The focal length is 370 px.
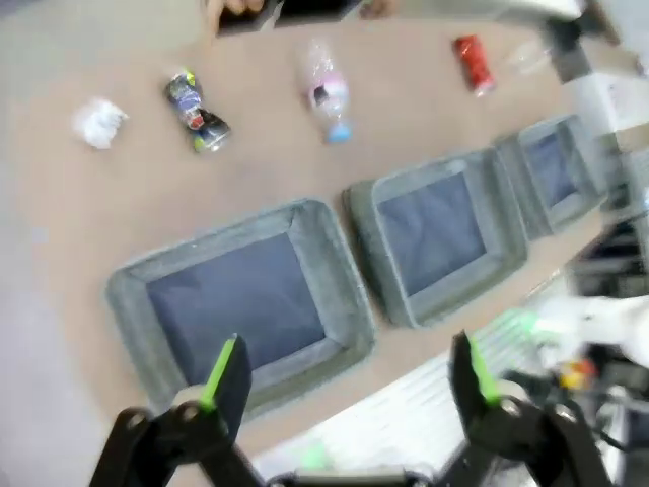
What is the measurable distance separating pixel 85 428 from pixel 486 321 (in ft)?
2.238

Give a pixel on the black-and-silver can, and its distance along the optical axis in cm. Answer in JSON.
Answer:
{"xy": [198, 113], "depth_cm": 41.9}

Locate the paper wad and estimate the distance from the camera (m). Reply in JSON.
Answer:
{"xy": [99, 121], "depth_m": 0.390}

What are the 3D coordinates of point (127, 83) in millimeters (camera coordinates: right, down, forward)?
(-282, -232, 424)

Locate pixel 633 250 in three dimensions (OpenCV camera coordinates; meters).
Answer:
(1.772, 0.001, 1.618)

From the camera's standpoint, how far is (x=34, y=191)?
1.227 ft

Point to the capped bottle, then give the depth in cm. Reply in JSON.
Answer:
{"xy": [331, 97], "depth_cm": 48.2}

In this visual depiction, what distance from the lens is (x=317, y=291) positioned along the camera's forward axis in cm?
50.5

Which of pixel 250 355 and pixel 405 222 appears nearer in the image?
pixel 250 355

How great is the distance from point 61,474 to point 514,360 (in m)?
1.009

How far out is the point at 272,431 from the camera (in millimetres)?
483

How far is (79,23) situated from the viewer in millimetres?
1101

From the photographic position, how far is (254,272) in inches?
18.80

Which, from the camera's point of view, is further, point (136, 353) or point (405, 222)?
point (405, 222)

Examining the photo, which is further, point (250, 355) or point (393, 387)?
point (393, 387)

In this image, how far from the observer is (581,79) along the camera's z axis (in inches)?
50.63

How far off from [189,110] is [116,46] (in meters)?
1.228

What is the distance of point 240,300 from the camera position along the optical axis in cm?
47.0

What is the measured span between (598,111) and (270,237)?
5.476 feet

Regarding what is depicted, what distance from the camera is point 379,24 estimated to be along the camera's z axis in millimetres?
584
